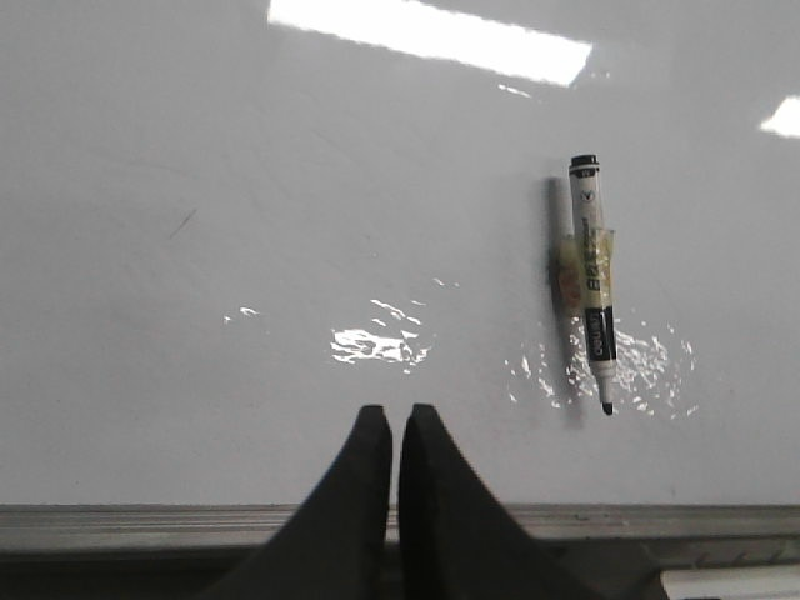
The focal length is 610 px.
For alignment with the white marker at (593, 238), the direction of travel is right.
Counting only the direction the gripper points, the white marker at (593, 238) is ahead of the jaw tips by 20 cm.
